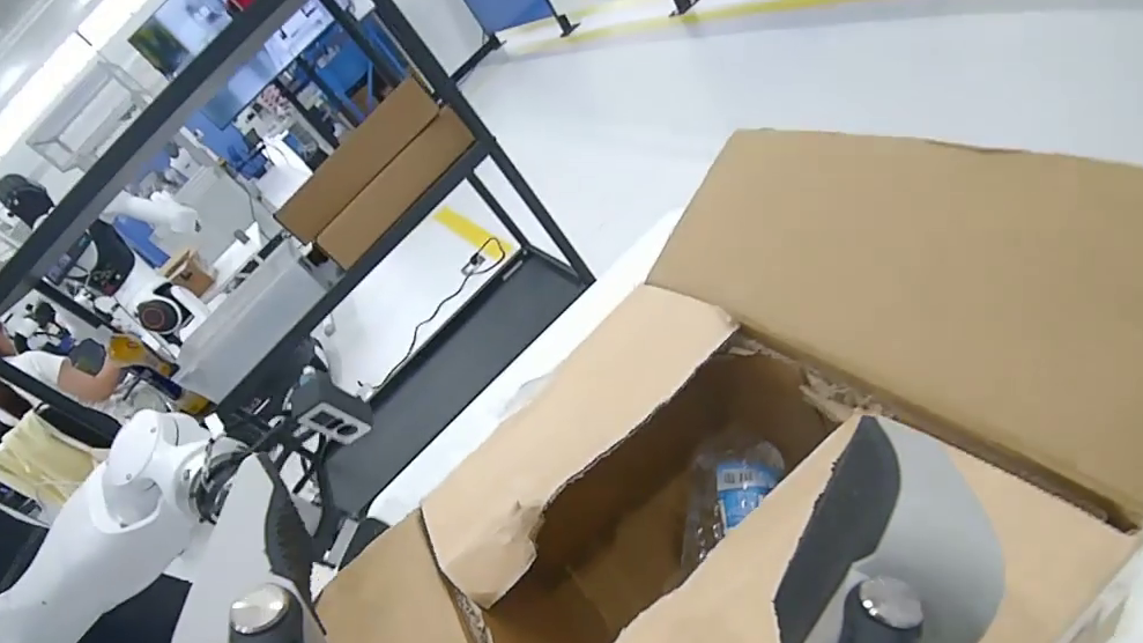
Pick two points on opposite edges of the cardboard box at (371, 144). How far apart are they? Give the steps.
Real size ≈ 29.5 cm
Endpoints: (287, 229), (425, 92)
Size in pixels = √((425 - 287)² + (229 - 92)²) = 194 px
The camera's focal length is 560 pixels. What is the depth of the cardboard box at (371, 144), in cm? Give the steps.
Depth = focal length × real size / size in pixels = 560 × 29.5 / 194 = 85.2 cm
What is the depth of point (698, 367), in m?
0.32
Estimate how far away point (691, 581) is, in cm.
25.5
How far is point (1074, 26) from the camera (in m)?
1.35
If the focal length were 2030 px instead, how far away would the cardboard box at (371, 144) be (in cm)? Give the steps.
Depth = focal length × real size / size in pixels = 2030 × 29.5 / 194 = 308.7 cm
